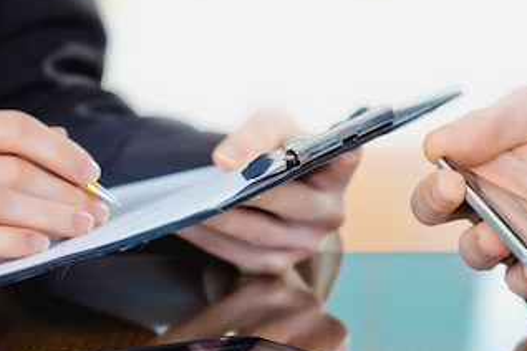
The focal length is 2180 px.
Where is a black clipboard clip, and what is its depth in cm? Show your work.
Location: (320, 143)
Opposite edges: (244, 176), (393, 110)
Apparent span = √((393 - 244)² + (176 - 110)²) = 163 px
Actual span ≈ 6.6 cm
Distance = focal length × actual span / apparent span = 2180 × 6.6 / 163 = 88.3 cm
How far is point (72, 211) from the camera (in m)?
0.92
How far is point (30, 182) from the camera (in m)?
0.93
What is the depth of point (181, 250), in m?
1.10
